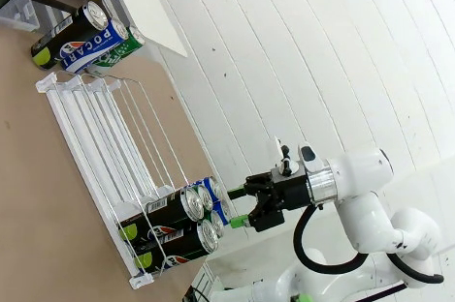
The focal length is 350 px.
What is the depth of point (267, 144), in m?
2.06
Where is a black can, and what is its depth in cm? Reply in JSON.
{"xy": [172, 213], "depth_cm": 52.6}
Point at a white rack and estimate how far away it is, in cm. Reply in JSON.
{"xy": [113, 169], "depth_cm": 62.4}
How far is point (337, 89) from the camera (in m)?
1.86
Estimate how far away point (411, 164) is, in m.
1.90
